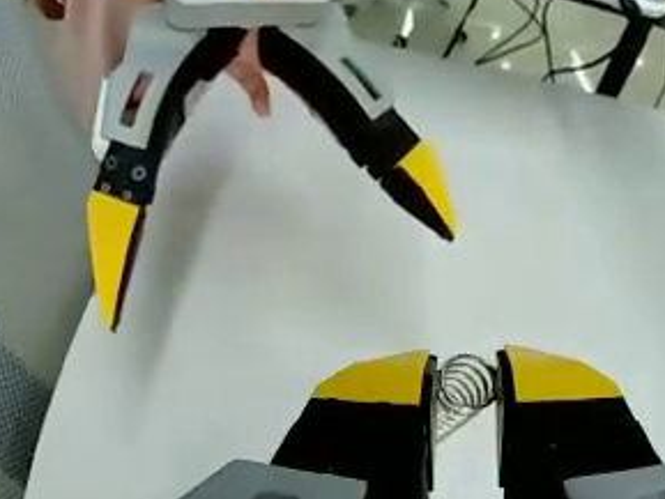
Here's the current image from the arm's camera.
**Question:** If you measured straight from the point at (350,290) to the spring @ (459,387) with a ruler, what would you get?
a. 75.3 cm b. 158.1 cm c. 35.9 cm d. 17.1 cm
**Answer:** d. 17.1 cm

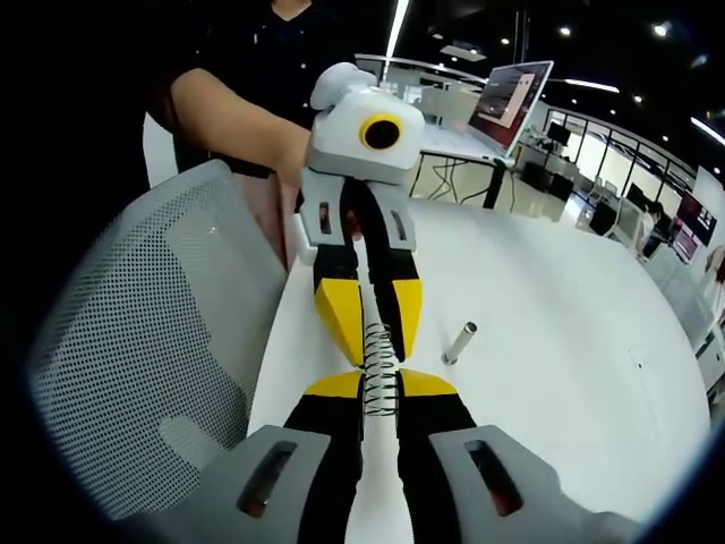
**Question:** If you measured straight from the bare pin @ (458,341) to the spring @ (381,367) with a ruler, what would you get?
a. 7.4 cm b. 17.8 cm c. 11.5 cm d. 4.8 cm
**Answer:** c. 11.5 cm

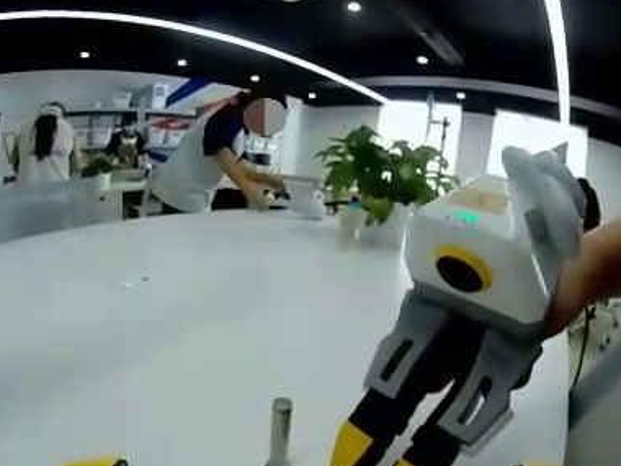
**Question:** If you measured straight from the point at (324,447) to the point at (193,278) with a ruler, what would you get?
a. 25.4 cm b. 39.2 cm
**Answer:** b. 39.2 cm

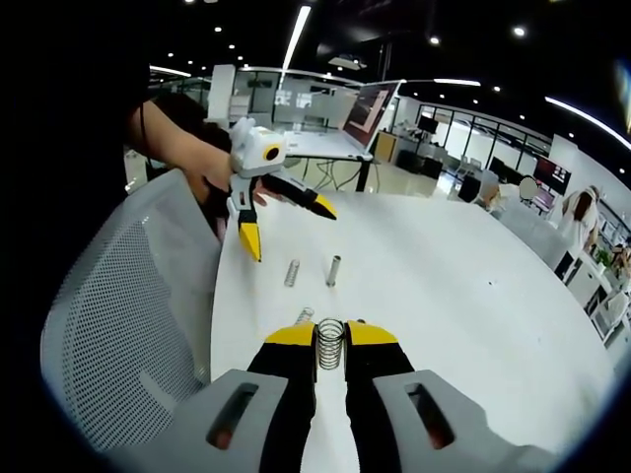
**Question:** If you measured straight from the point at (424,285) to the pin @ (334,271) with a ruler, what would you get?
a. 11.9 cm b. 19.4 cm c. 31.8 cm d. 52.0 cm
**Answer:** b. 19.4 cm

